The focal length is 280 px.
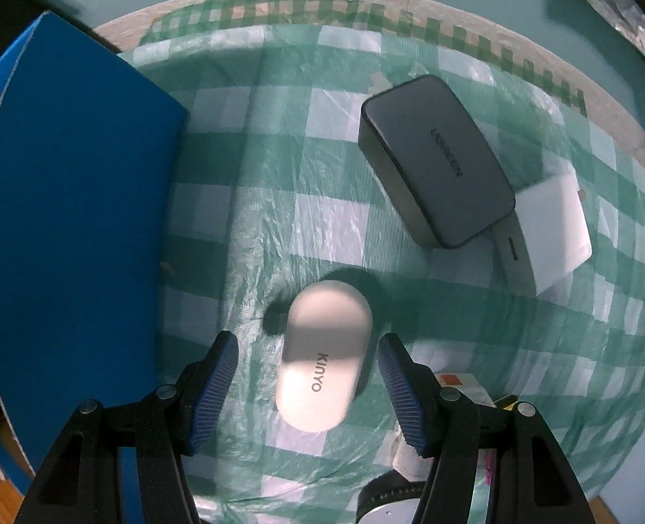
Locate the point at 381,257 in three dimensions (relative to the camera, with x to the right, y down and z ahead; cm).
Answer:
(2.7, -0.2, 12.8)

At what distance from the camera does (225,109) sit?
12.8 cm

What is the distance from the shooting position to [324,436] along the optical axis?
0.450 feet

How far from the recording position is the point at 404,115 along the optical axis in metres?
0.09

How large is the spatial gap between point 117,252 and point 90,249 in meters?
0.02

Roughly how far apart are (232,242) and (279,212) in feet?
0.09

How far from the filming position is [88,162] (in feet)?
0.24

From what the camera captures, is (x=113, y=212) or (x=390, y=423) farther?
(x=390, y=423)

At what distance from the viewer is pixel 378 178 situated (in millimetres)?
126

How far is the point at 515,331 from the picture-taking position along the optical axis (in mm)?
125

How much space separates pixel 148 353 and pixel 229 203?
9.6 cm

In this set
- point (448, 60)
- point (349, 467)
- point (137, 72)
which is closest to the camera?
point (137, 72)

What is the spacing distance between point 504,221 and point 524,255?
18 mm

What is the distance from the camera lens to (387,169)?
4.02 inches

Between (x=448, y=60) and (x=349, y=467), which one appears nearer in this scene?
(x=448, y=60)

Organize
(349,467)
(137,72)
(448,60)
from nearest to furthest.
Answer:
(137,72) < (448,60) < (349,467)

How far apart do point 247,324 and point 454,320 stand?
104 millimetres

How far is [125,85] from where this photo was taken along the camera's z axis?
7.7 cm

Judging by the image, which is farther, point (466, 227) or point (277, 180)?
point (277, 180)

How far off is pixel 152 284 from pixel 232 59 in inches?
5.35

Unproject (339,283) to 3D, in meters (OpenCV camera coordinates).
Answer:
(0.007, 0.009, 0.112)

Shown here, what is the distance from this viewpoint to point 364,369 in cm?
13.2

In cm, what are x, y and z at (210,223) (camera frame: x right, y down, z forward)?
(-5.6, -2.0, 13.3)
